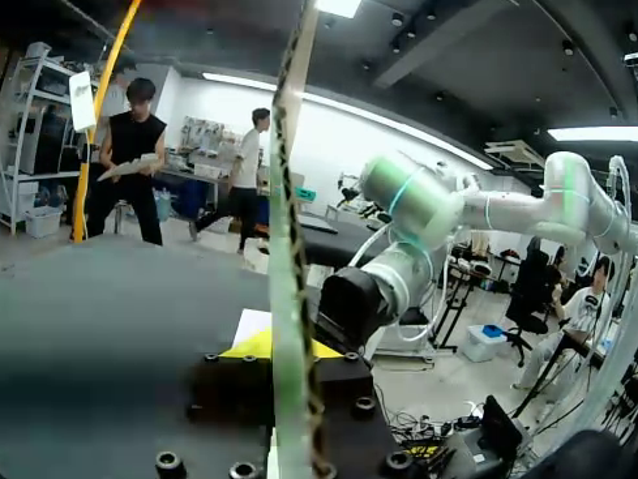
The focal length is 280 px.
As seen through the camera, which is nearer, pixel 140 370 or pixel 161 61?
pixel 140 370

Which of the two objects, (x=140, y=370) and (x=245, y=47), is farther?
(x=245, y=47)

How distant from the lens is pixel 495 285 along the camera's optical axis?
5153 mm

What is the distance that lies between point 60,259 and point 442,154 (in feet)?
19.721

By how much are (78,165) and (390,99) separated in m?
5.042

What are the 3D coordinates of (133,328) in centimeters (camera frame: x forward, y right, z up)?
(32.4, -26.7, -13.5)

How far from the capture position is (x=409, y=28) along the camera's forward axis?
2504mm

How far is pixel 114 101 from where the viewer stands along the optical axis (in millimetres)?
2714

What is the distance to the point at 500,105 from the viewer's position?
11.769 ft

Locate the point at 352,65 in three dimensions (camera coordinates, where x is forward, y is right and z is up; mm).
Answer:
(4119, 685, 3007)

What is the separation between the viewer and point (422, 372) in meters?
1.740

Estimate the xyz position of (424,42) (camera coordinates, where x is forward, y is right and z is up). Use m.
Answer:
(2.340, 1.269, 2.155)

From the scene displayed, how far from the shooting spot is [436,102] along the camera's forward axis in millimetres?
4527

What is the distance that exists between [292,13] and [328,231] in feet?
10.185

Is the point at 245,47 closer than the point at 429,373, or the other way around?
the point at 429,373

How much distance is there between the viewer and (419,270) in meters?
0.414

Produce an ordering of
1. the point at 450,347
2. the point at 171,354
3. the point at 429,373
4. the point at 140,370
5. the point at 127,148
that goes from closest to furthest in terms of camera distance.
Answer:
the point at 140,370, the point at 171,354, the point at 127,148, the point at 429,373, the point at 450,347

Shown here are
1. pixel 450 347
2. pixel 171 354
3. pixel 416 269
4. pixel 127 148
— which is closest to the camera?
pixel 171 354

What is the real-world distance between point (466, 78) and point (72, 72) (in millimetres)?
5208

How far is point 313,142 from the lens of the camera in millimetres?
4685

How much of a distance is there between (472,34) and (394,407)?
11.976 ft

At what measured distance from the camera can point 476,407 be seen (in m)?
1.350

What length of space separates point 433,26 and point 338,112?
109.64 inches
